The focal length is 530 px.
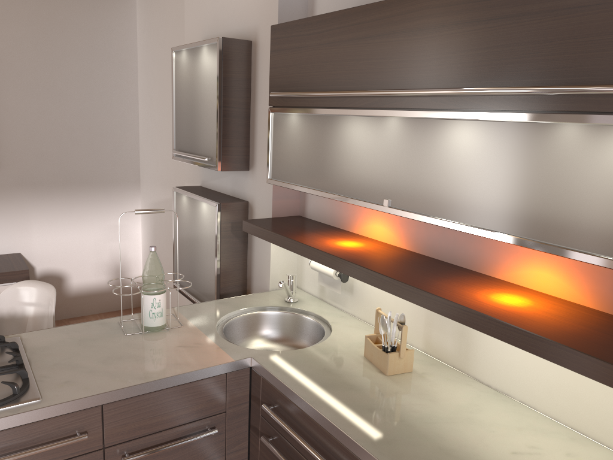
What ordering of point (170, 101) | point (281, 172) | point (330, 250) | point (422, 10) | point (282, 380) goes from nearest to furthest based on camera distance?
point (422, 10)
point (282, 380)
point (330, 250)
point (281, 172)
point (170, 101)

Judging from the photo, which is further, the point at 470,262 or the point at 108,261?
the point at 108,261

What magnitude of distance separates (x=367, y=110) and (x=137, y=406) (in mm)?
1130

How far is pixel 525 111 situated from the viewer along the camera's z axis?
1.18 metres

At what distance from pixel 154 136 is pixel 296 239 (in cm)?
252

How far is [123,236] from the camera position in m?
4.52

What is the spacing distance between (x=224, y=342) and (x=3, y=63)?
10.1ft

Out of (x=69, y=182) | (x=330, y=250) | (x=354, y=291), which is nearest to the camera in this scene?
(x=330, y=250)

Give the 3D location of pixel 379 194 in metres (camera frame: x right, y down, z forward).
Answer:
(0.22, -0.11, 1.58)

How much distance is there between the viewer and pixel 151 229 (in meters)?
4.37

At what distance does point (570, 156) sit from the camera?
3.59ft

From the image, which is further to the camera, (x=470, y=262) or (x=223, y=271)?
(x=223, y=271)

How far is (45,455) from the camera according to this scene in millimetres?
1482

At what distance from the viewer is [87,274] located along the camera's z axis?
441cm

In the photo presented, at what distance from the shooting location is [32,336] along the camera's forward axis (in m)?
1.90

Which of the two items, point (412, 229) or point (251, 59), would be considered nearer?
point (412, 229)

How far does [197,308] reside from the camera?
2.24 m

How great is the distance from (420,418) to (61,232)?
360 centimetres

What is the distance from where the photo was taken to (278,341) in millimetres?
2285

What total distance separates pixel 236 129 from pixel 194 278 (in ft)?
2.80

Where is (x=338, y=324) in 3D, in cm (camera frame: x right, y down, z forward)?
(13, 38, 214)

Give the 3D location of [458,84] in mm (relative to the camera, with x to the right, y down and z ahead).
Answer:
(373, -357, 1306)

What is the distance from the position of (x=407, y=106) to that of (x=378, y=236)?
711 millimetres
